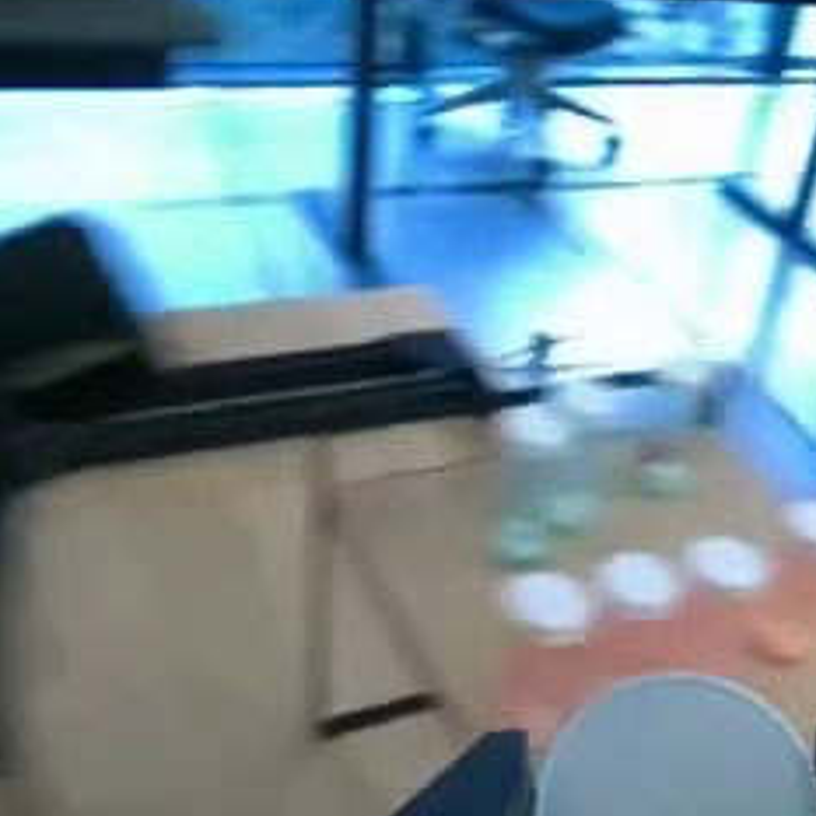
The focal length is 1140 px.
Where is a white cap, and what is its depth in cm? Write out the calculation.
Location: (723, 562)
Opposite edges: (684, 552), (764, 578)
Apparent span = sqrt((764 - 684)^2 + (578 - 552)^2) = 84 px
Actual span: about 2.8 cm
Depth = focal length * actual span / apparent span = 1140 * 2.8 / 84 = 38.0 cm
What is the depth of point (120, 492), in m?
0.679
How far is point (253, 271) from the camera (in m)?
2.722
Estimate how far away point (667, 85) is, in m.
3.930
